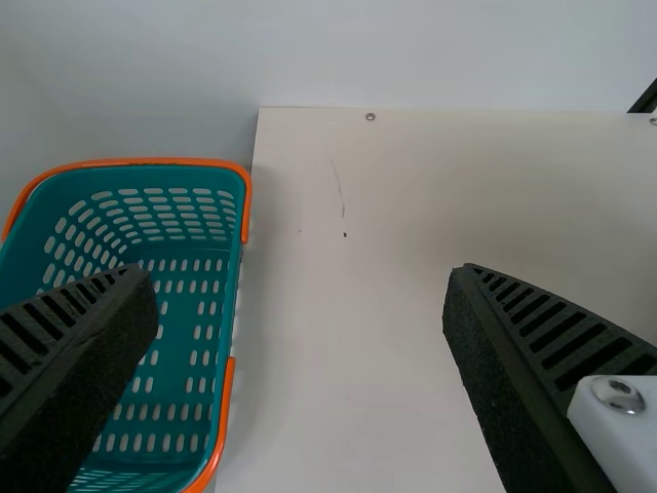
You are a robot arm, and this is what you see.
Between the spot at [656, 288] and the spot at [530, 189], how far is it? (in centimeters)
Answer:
18.9 centimeters
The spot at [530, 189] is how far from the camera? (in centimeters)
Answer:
55.2 centimeters
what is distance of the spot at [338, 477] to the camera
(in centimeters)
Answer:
38.7 centimeters
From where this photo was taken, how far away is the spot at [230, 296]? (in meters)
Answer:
0.421 meters
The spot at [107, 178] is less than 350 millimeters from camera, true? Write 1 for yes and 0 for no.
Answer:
0
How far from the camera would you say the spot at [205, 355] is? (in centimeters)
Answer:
58.5 centimeters
